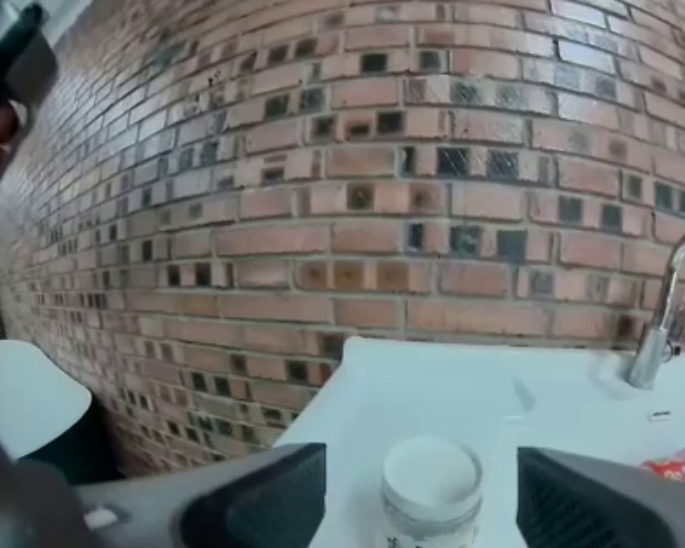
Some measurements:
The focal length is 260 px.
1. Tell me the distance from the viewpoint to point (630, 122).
Depth: 9.9 in.
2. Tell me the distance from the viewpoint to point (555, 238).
Depth: 12.5 in.
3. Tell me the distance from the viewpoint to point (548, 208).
Depth: 12.6 in.
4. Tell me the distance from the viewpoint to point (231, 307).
Depth: 20.7 in.
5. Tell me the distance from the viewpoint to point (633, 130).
Depth: 9.8 in.
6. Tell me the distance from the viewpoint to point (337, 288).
Depth: 17.5 in.
